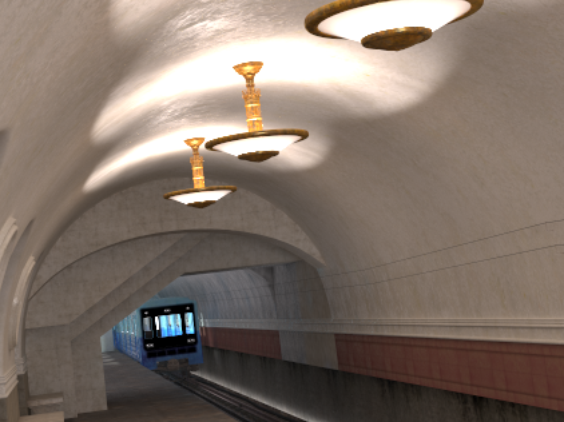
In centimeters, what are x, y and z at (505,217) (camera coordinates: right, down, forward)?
(233, 6, 1243)

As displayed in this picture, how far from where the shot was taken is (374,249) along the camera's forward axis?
58.0 feet

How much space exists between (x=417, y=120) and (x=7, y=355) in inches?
236

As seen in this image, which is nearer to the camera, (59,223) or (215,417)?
(59,223)

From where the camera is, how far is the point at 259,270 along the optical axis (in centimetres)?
2763

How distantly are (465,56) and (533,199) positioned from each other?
7.02 feet

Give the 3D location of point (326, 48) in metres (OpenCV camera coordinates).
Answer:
(0.41, -1.49, 10.83)

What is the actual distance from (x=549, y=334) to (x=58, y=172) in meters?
5.21

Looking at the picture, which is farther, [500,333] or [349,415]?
[349,415]

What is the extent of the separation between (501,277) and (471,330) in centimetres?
151

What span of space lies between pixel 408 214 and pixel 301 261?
9.06m

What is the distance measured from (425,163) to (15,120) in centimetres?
744

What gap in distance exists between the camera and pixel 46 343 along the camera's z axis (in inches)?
857

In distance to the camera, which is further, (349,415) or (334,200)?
(349,415)

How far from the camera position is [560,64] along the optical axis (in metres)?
9.13

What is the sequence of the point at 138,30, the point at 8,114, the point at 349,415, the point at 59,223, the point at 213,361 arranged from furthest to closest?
the point at 213,361 → the point at 349,415 → the point at 59,223 → the point at 138,30 → the point at 8,114

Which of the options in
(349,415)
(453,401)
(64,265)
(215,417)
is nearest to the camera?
(453,401)

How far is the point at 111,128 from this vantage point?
1198 cm

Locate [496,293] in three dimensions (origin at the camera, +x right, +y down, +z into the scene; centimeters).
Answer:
(241, 92, 1351)

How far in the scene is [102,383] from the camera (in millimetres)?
22682

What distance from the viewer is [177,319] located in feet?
137

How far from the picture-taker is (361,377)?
67.9 feet

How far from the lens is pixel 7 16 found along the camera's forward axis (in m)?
4.62
